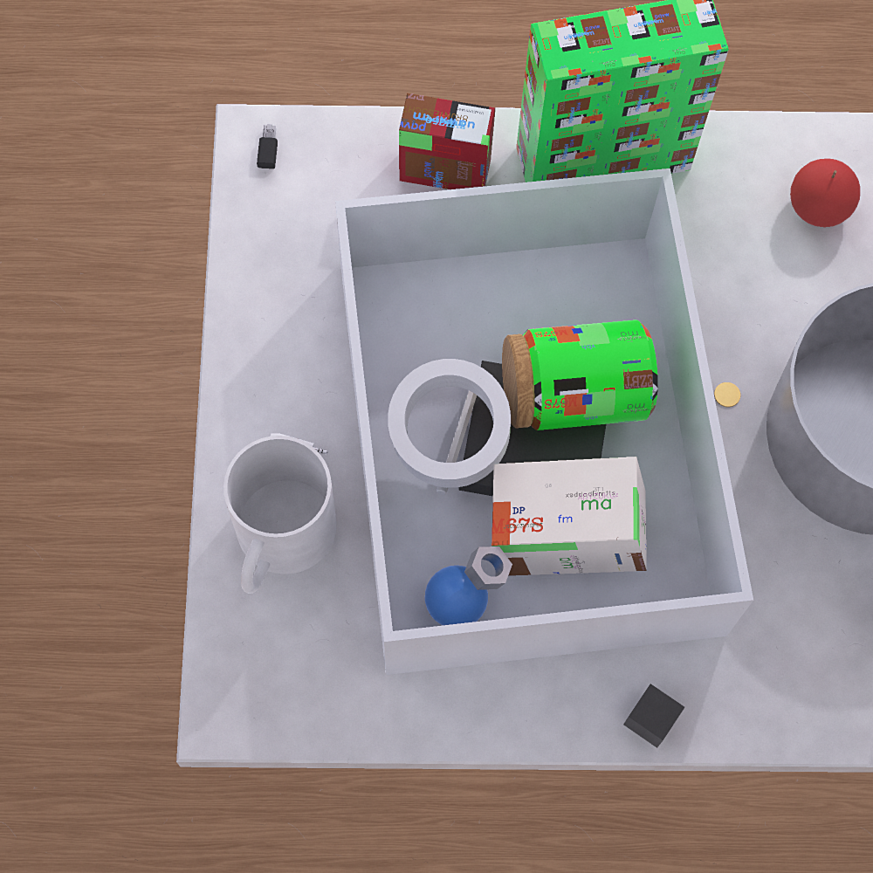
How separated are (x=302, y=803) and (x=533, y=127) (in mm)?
1119

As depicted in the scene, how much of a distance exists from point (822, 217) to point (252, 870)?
1.20 m

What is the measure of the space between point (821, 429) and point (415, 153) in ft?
1.49

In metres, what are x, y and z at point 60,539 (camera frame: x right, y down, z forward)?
(-0.543, 0.148, 2.379)

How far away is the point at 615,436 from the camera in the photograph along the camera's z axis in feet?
4.93

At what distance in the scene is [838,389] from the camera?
4.995 feet

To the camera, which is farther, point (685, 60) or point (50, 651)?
point (50, 651)

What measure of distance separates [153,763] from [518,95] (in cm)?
119.3

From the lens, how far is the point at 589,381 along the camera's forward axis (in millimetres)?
1403

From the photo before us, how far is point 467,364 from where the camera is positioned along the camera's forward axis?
55.22 inches

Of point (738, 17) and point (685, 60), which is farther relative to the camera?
point (738, 17)

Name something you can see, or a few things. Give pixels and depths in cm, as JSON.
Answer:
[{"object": "box", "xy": [445, 142], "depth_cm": 151.5}, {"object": "mug", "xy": [279, 503], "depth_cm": 147.4}]

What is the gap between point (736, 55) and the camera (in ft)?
8.83

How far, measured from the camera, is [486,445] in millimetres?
1390

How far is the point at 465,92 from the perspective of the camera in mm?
2657

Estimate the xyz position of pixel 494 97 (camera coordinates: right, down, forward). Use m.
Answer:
(0.094, -0.547, 2.655)

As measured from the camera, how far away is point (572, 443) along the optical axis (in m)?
1.47
